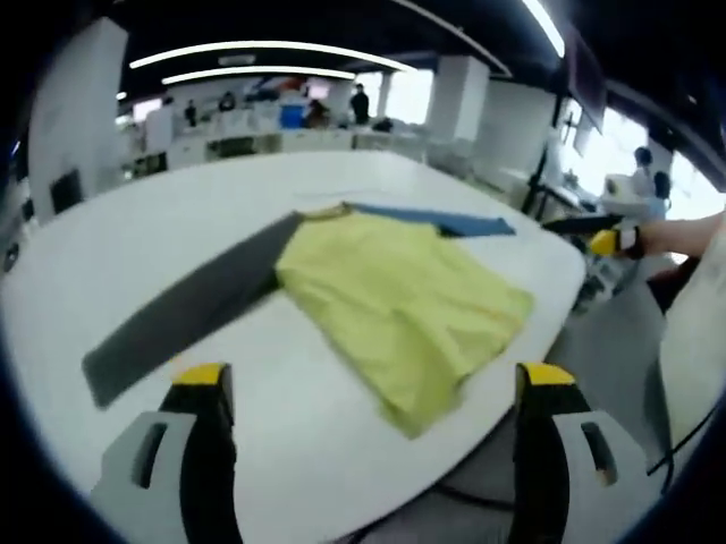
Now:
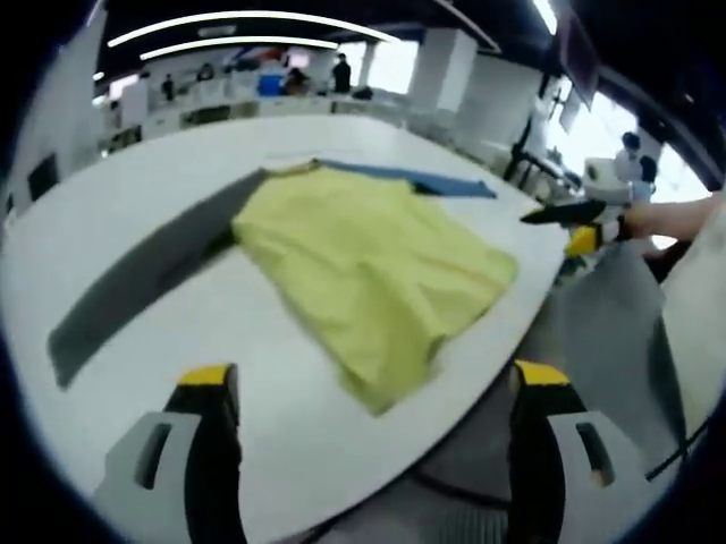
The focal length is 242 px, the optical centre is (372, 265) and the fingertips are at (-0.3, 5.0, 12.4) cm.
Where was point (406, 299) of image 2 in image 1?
[437, 342]
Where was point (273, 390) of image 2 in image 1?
[315, 418]
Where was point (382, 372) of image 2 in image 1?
[417, 402]
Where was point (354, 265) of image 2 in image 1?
[390, 312]
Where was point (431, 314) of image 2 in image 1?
[458, 354]
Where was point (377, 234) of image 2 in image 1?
[406, 279]
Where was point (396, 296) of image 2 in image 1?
[428, 339]
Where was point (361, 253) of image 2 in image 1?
[396, 301]
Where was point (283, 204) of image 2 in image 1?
[317, 248]
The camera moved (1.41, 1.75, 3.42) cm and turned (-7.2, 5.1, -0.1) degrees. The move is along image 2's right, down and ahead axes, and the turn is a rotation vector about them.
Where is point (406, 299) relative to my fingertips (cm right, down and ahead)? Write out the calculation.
In image 1: (437, 342)
Lens distortion: too large to triangulate
Depth ≈ 19.6 cm
Right of the camera = (x - centre x) × depth / focal length = (406 - 372) × 19.6 / 242 = 2.8 cm
Down from the camera = (y - centre y) × depth / focal length = (299 - 265) × 19.6 / 242 = 2.8 cm
Offset = (right, down, depth) - fingertips = (2.8, 2.8, 19.6) - (-0.3, 5.0, 12.4) = (3.1, -2.2, 7.2) cm
Is that point where the fingertips would close? no
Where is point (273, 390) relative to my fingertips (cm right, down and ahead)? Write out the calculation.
In image 1: (315, 418)
Lens distortion: too large to triangulate
Depth ≈ 14.8 cm
Right of the camera ≈ -7.1 cm
Down from the camera ≈ 9.1 cm
Offset = (right, down, depth) - fingertips = (-7.1, 9.1, 14.8) - (-0.3, 5.0, 12.4) = (-6.8, 4.1, 2.4) cm
Is that point where the fingertips would close? no
